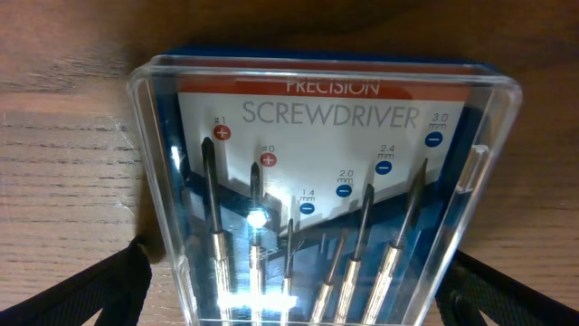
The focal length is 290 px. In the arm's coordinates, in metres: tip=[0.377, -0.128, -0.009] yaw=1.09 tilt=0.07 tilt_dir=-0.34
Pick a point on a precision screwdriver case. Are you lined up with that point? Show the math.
Precision screwdriver case: pixel (322, 153)
Where the gripper would land: (286, 269)
Offset right in the picture ≈ 0.009 m
Offset up in the picture ≈ 0.043 m
Picture right, in the arm's axes = (cos(yaw), sin(yaw)) = (cos(1.09), sin(1.09)) = (0.462, 0.887)
Picture up, in the arm's axes = (-sin(yaw), cos(yaw)) = (-0.887, 0.462)
Move = offset right · picture right + offset up · picture up = 0.009 · (0.462, 0.887) + 0.043 · (-0.887, 0.462) = (-0.034, 0.028) m
New position = tip + move = (0.377, -0.128) + (-0.034, 0.028) = (0.343, -0.100) m
Length of the move = √((-0.034)² + 0.028²) = 0.044 m
Lined up (within 0.02 m)? 0.044 ≥ 0.02, so no
